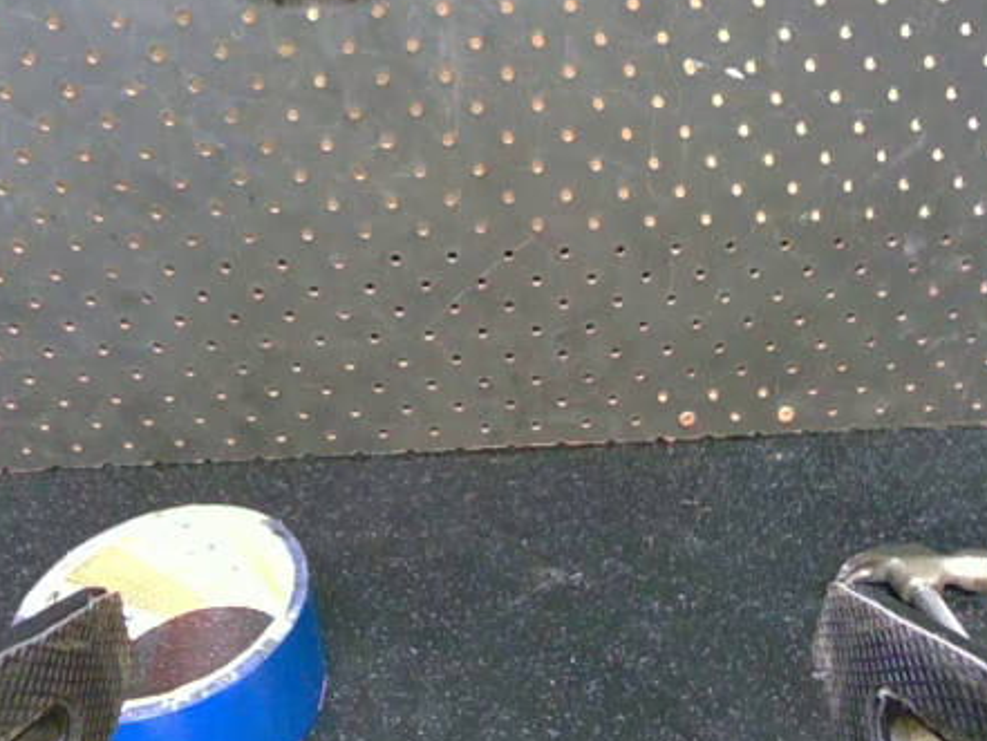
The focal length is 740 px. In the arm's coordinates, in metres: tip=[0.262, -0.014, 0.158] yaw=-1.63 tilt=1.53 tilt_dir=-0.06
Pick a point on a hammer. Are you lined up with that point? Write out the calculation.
Hammer: pixel (914, 569)
Where the gripper would land if lowered vertically: below the picture
Gap right in the picture: about 0.167 m
Gap up in the picture: about 0.140 m
Picture right, in the arm's axes = (cos(yaw), sin(yaw)) = (cos(-1.63), sin(-1.63)) = (-0.059, -0.998)
Picture up, in the arm's axes = (-sin(yaw), cos(yaw)) = (0.998, -0.059)
Move = gap right * picture right + gap up * picture up = 0.167 * (-0.059, -0.998) + 0.140 * (0.998, -0.059) = (0.130, -0.175) m
Target = tip + move = (0.262, -0.014) + (0.130, -0.175) = (0.392, -0.189) m
Distance to move = sqrt(0.130^2 + (-0.175)^2) = 0.218 m
Lined up (within 0.02 m)? 0.218 >= 0.02, so no
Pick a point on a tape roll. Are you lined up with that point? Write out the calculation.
Tape roll: pixel (202, 565)
Where the gripper would land if lowered vertically: below the picture
Gap right in the picture: about -0.111 m
Gap up in the picture: about 0.136 m
Picture right, in the arm's axes = (cos(yaw), sin(yaw)) = (cos(-1.63), sin(-1.63)) = (-0.059, -0.998)
Picture up, in the arm's axes = (-sin(yaw), cos(yaw)) = (0.998, -0.059)
Move = gap right * picture right + gap up * picture up = -0.111 * (-0.059, -0.998) + 0.136 * (0.998, -0.059) = (0.142, 0.103) m
Target = tip + move = (0.262, -0.014) + (0.142, 0.103) = (0.404, 0.089) m
Distance to move = sqrt(0.142^2 + 0.103^2) = 0.175 m
Lined up (within 0.02 m)? 0.175 >= 0.02, so no
